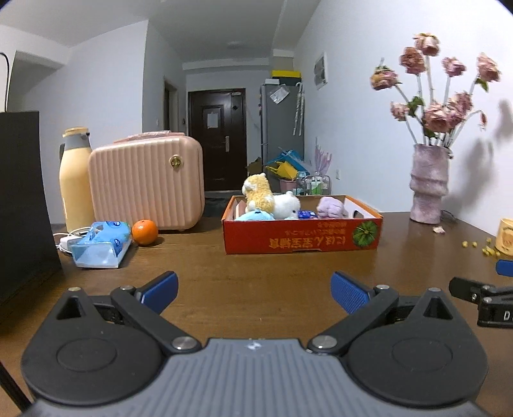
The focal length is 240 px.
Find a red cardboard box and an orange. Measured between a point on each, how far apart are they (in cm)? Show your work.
Red cardboard box: at (301, 239), depth ≈ 45.3 cm
Orange: at (145, 232), depth ≈ 49.2 cm
Gap across the image ≈ 33.2 cm
Depth gap = 49.2 - 45.3 = 3.9 cm
Straight-line distance = √(gap across the image² + depth gap²) = √(33.2² + 3.9²) = 33.4 cm
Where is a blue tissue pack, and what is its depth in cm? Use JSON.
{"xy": [101, 243], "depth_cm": 37.7}
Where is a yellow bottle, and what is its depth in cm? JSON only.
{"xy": [75, 179], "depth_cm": 52.5}
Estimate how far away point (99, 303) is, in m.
0.079
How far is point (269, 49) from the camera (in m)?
3.459
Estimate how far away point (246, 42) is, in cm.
319.1
